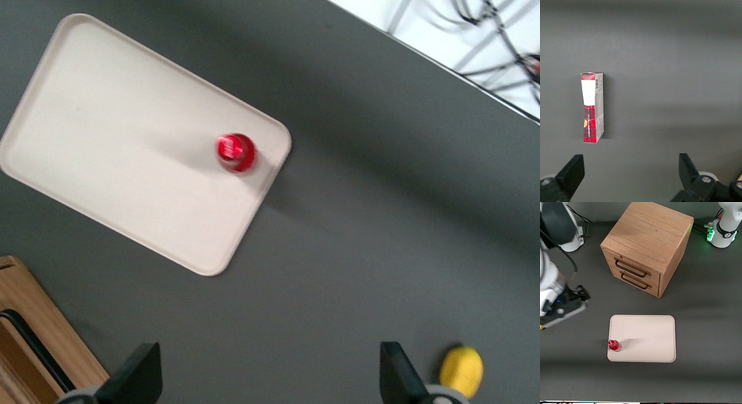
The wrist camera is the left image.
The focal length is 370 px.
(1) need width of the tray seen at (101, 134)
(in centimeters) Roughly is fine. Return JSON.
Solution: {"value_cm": 27}
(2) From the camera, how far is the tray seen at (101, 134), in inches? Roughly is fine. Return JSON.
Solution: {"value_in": 22}
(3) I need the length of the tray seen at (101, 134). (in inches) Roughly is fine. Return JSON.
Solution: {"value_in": 15}
